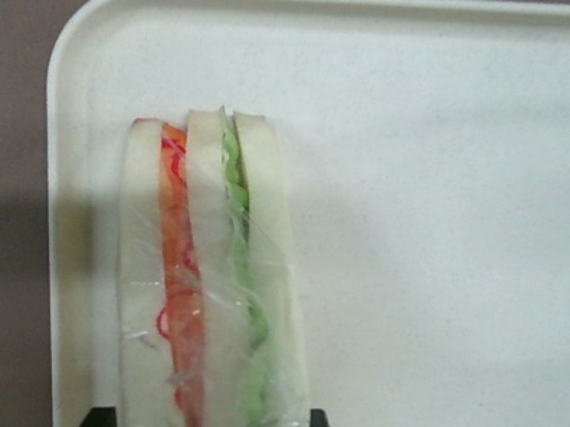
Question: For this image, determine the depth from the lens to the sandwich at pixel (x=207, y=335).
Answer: 0.135 m

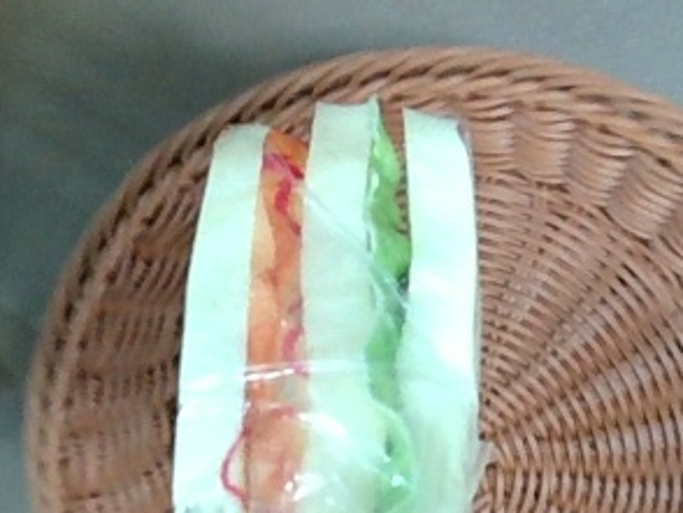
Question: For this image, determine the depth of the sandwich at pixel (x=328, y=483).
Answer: 0.117 m

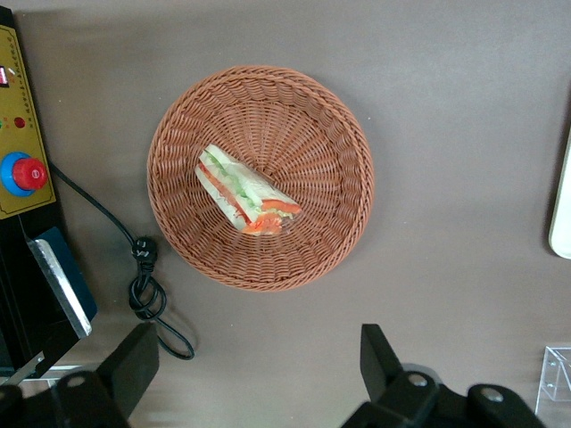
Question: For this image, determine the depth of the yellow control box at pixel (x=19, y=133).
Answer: 0.440 m

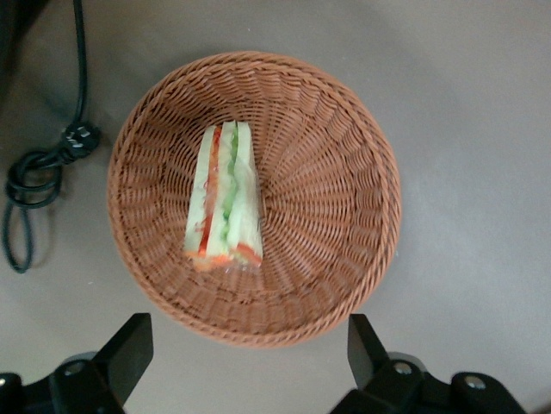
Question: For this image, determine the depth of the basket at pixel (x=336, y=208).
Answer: 0.351 m

